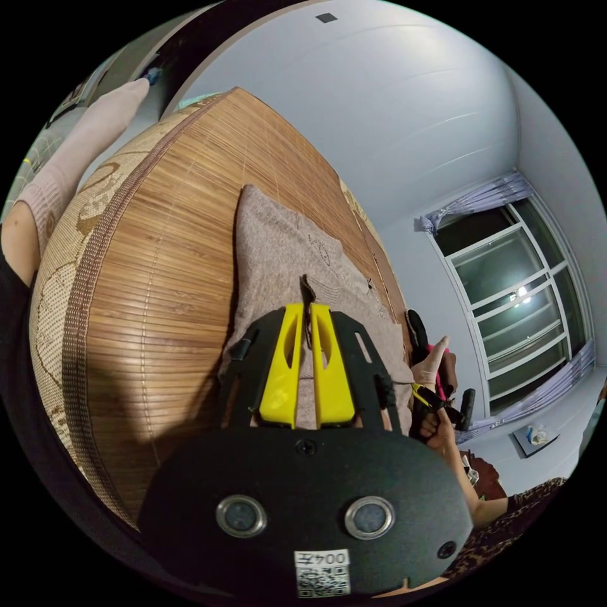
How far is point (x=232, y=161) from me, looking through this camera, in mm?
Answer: It's roughly 213mm from the lens.
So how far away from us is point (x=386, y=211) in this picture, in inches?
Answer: I'd say 89.2in.
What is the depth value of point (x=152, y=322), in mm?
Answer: Approximately 92mm.
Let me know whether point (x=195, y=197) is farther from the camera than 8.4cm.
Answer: Yep.
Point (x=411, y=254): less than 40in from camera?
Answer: Nope.
